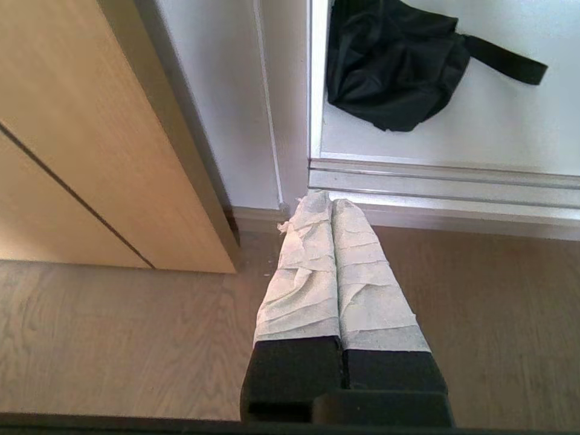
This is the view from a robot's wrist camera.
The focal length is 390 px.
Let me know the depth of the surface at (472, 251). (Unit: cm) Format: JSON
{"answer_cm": 75.9}

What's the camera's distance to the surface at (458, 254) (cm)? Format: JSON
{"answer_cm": 75.7}

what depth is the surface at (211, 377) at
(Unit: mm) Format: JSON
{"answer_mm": 667}

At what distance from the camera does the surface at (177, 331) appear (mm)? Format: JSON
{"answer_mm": 701}

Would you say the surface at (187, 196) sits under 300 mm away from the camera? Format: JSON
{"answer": false}

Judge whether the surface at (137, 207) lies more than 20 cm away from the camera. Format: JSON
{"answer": true}

